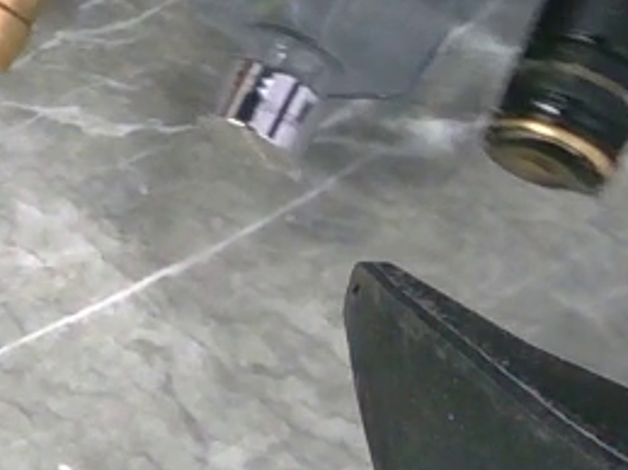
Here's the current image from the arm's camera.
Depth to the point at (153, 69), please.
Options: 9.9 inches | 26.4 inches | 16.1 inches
16.1 inches
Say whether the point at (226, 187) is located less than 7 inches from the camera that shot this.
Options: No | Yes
No
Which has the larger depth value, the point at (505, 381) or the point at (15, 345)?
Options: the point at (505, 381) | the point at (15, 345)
the point at (15, 345)
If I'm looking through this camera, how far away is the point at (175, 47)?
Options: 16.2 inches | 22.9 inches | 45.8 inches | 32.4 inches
16.2 inches
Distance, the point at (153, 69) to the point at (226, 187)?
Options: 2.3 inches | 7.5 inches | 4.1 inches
2.3 inches
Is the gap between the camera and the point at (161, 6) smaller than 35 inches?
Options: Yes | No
Yes
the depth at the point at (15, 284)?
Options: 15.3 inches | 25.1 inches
15.3 inches
